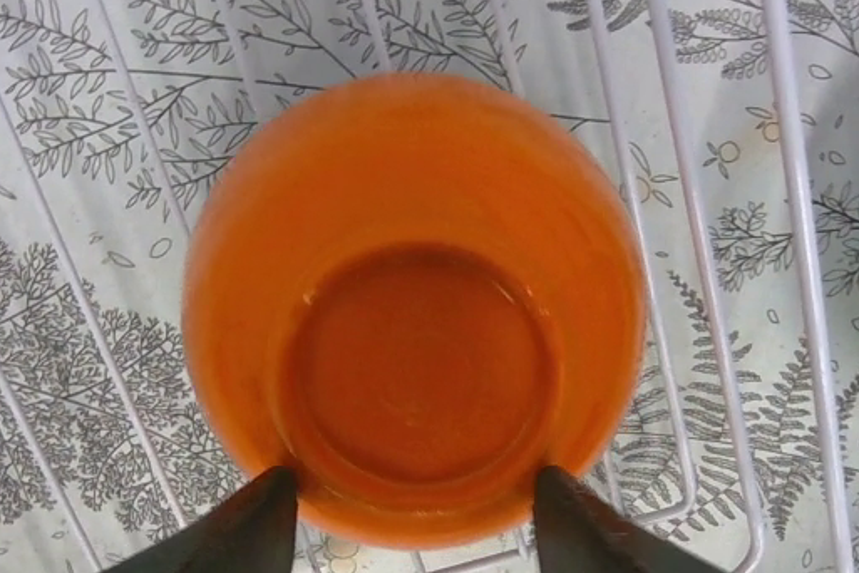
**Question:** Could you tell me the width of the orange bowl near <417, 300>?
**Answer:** The orange bowl near <417, 300> has a width of 0.091m.

